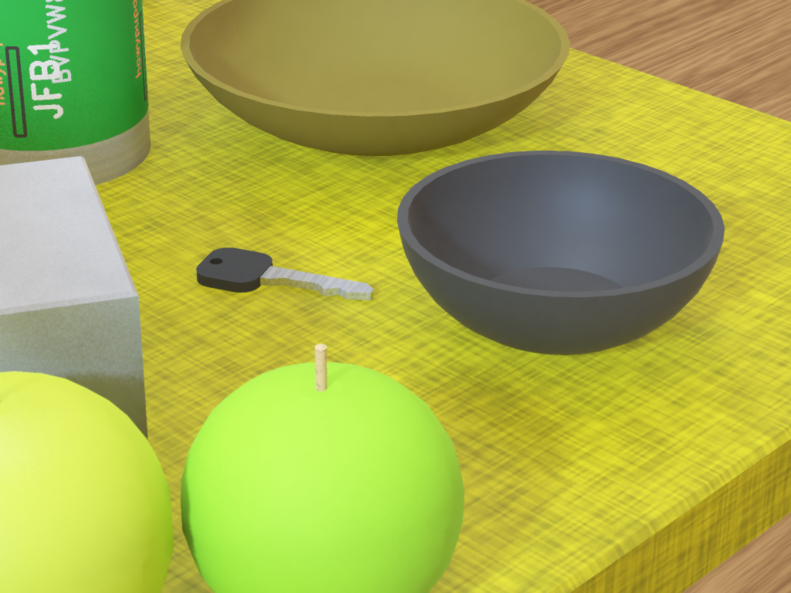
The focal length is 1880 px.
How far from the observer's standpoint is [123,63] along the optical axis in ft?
1.995

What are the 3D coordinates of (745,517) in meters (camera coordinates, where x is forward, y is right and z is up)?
(0.489, 0.091, -0.057)

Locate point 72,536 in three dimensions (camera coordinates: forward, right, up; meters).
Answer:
(0.368, -0.063, -0.047)

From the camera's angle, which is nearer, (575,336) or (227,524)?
(227,524)

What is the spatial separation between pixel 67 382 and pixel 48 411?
0.018 m

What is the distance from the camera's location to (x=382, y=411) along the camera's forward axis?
39.6cm

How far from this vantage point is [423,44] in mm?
701

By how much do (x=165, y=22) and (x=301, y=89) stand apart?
9.6cm

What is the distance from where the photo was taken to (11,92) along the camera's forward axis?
59.5cm

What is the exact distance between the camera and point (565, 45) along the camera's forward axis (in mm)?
648

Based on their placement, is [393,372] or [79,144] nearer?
[393,372]

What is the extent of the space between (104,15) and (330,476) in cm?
25.7

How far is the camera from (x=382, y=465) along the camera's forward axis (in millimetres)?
388

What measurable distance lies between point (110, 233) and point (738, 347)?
7.24 inches

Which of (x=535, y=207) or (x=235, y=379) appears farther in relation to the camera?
(x=535, y=207)

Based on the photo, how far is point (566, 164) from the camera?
56.5 centimetres

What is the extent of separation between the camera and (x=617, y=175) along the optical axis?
56.1 cm
